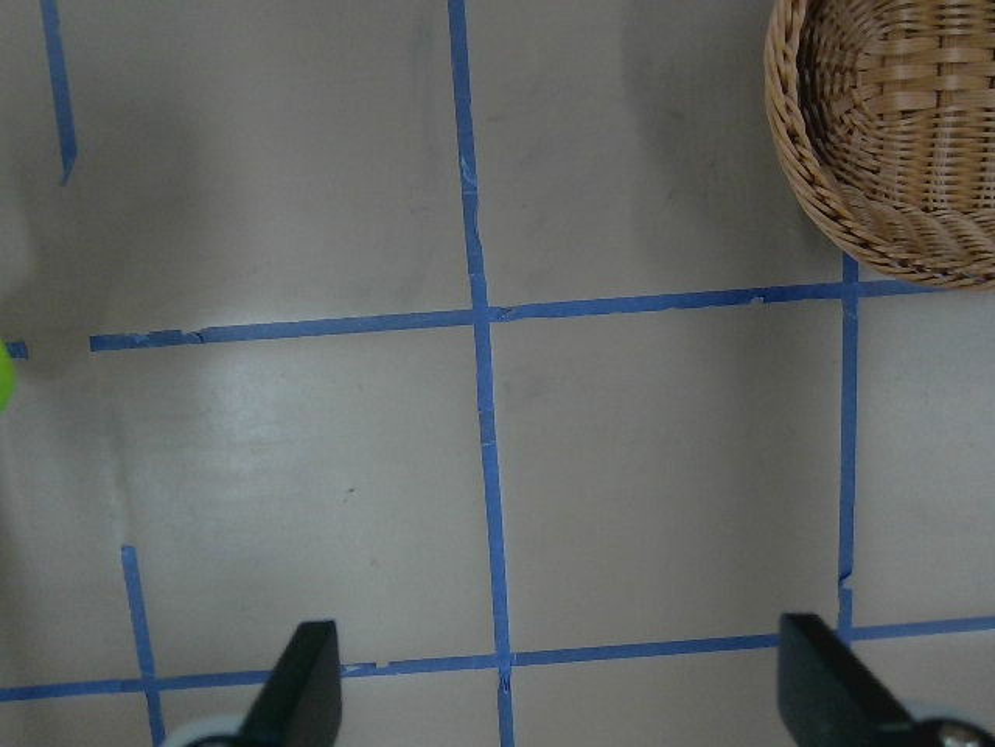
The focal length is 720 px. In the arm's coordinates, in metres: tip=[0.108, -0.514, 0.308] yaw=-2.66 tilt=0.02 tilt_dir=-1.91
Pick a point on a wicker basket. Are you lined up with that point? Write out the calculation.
Wicker basket: at (879, 84)
Spot straight below the gripper: (514, 415)
Error right in the image ≈ 0.220 m
Error up in the image ≈ 0.196 m
Image right, in the arm's axes = (cos(yaw), sin(yaw)) = (cos(-2.66), sin(-2.66)) = (-0.886, -0.463)
Image up, in the arm's axes = (-sin(yaw), cos(yaw)) = (0.463, -0.886)
Move = error right * image right + error up * image up = 0.220 * (-0.886, -0.463) + 0.196 * (0.463, -0.886) = (-0.104, -0.276) m
Target = tip + move = (0.108, -0.514) + (-0.104, -0.276) = (0.004, -0.790) m
Length of the move = sqrt((-0.104)^2 + (-0.276)^2) = 0.295 m
Lined up (within 0.02 m)? 0.295 >= 0.02, so no
